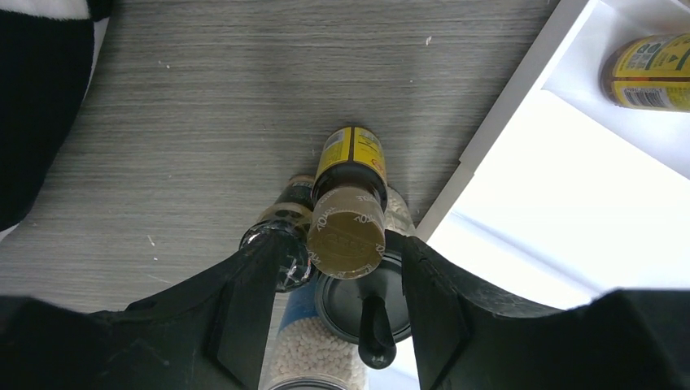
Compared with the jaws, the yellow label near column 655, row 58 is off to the right.
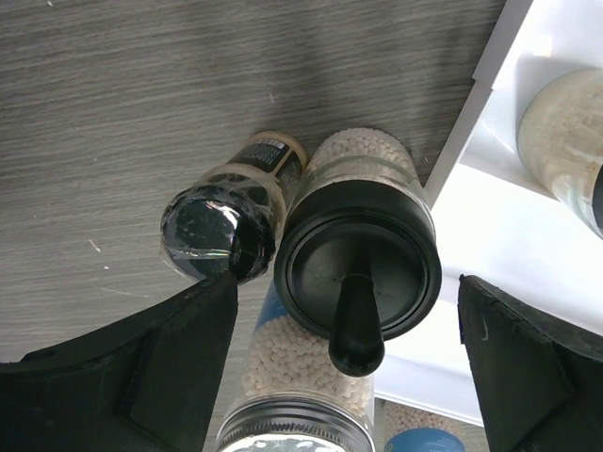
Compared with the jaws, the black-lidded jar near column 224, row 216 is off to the left.
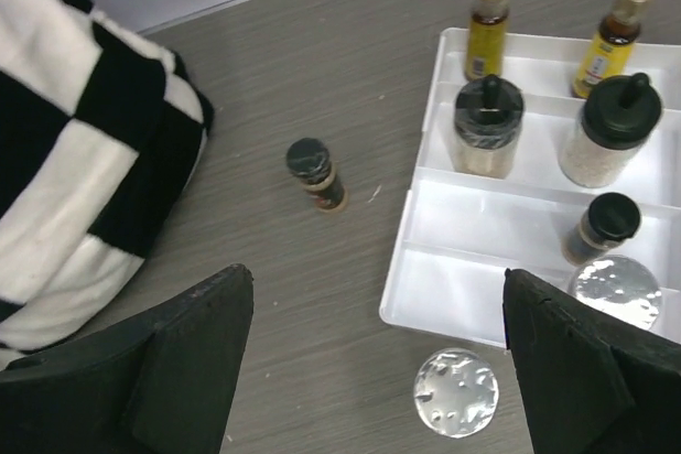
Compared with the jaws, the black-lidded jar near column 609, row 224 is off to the right.
